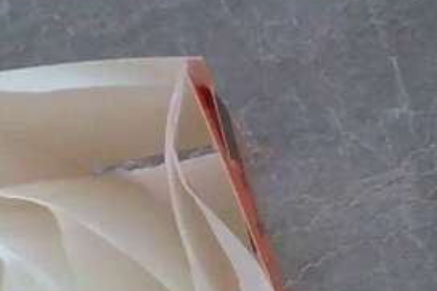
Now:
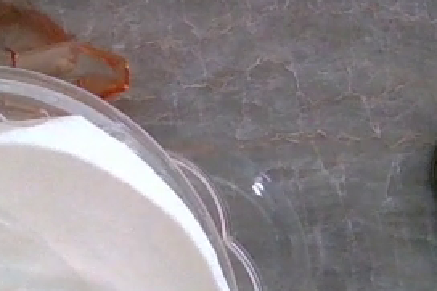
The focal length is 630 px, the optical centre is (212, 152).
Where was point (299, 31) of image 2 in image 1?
out of view
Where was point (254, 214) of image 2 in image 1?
out of view
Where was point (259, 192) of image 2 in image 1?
out of view
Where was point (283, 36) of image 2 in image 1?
out of view
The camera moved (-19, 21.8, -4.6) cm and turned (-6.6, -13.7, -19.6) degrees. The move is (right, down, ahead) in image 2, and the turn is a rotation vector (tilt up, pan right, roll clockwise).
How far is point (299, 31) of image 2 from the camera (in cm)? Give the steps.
Match in image 1: out of view, so can't triangulate
Depth by eye ≈ 29.6 cm
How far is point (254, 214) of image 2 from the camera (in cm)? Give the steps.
Match in image 1: out of view, so can't triangulate
Depth by eye ≈ 29.1 cm
